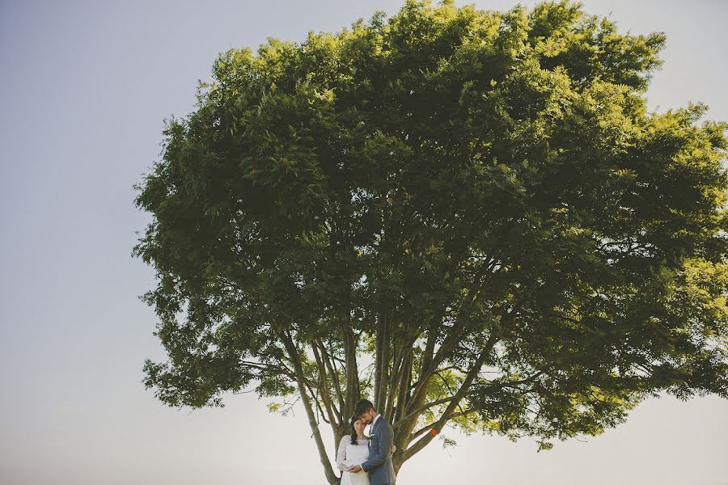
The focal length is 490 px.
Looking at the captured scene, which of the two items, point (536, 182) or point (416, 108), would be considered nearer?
point (536, 182)

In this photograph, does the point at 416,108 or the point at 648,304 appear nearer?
the point at 648,304

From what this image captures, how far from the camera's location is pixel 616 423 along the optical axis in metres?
10.6

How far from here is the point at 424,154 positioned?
9.09 m

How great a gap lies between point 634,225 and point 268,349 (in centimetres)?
742

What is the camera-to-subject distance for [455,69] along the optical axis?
28.4ft

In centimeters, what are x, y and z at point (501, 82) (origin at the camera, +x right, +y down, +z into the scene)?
(244, -282, 873)

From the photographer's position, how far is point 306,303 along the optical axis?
26.7 ft

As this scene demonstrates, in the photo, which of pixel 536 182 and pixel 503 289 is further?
pixel 503 289

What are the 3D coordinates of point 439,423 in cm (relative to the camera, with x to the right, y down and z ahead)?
(164, 394, 1072)

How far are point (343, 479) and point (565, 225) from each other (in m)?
5.13

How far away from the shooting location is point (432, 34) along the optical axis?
9617 millimetres

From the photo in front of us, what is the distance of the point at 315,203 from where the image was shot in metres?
8.44

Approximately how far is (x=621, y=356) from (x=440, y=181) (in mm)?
4091

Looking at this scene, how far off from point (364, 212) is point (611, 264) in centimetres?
451

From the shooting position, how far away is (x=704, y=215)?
346 inches

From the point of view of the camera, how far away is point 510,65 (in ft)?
28.4

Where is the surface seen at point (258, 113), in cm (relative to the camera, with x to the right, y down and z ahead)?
(-172, -210, 806)

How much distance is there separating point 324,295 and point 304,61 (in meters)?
4.75

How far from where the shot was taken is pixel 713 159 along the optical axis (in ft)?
28.4

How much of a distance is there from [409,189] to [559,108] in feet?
9.60
